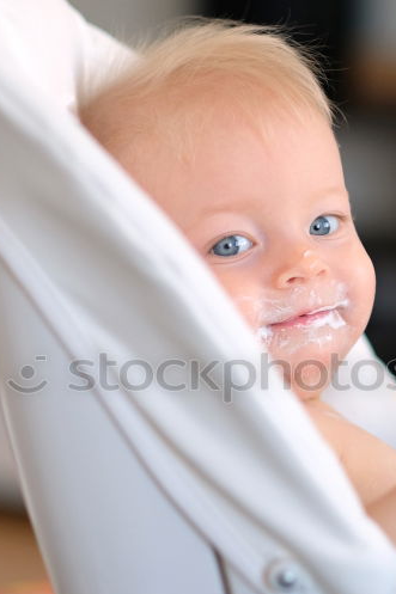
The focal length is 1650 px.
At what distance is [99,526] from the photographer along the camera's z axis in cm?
96

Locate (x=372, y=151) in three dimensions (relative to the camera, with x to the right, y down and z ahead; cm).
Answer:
(31, -26, 290)

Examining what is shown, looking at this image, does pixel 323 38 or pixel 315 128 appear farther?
pixel 323 38

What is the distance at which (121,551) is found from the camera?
0.96 meters

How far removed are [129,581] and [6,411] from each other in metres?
0.14

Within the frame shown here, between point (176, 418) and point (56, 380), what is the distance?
0.08 metres

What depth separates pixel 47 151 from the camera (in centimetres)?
87

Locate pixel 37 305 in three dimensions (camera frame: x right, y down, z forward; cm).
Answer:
(-9, 0, 93)

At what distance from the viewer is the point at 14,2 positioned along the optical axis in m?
1.06

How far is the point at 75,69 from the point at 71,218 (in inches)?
11.8

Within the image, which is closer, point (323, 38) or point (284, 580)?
point (284, 580)

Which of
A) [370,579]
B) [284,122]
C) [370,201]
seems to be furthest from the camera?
[370,201]

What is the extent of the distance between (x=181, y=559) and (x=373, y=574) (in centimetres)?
12

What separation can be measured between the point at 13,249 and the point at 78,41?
294 mm

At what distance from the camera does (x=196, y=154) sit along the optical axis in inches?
41.5

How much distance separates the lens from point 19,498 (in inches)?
120

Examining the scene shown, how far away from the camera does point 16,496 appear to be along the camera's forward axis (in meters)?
3.07

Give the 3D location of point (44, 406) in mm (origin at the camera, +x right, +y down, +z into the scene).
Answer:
(-89, 64, 957)

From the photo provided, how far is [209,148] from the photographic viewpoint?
1051mm

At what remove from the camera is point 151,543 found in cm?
94

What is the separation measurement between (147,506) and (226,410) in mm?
92

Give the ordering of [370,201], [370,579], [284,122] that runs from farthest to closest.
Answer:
1. [370,201]
2. [284,122]
3. [370,579]
